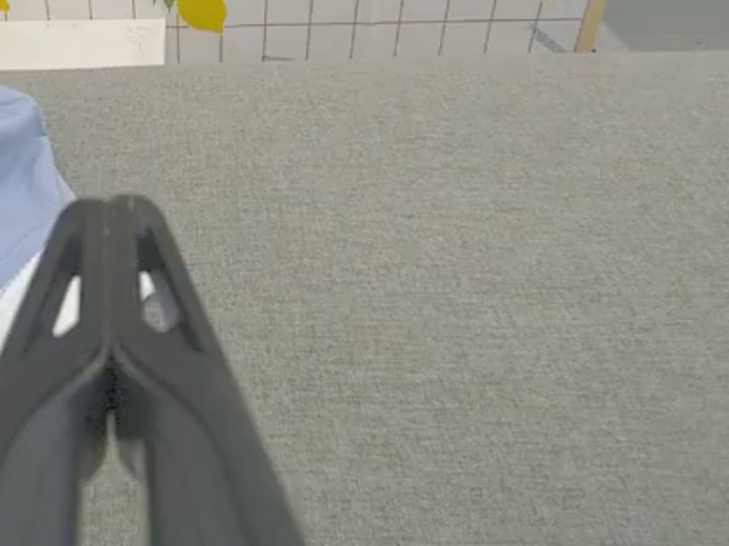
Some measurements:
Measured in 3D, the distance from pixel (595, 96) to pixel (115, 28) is 61.1 cm.
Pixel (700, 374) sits 30.9 cm from the camera.
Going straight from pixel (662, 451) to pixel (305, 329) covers 10.5 cm.
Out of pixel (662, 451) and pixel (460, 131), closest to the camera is pixel (662, 451).
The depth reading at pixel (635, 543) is 26.2 cm.
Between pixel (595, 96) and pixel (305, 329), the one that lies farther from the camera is pixel (595, 96).
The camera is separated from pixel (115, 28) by 89.1 cm.
